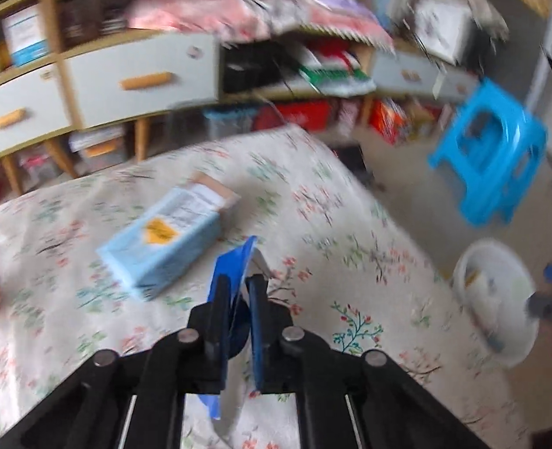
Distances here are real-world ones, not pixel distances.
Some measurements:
Say how far point column 237, row 389 is from point column 420, row 328.
16.7 centimetres
Can you tell me whether point column 267, row 29 or point column 237, row 389 is closer to the camera?
point column 237, row 389
How far is point column 103, row 104 located from point column 267, row 29?
45.6 centimetres
What's the depth of point column 277, row 0 in this frame?
57.5 centimetres
point column 331, row 418 further from lens than point column 218, row 37
Answer yes or no.
no
For this image, determine the depth of point column 103, row 104.
50.8 centimetres
Estimate the distance that separates point column 277, row 0 and point column 331, row 418.
85.9 centimetres
Say the depth of point column 420, row 328.
21.0 centimetres
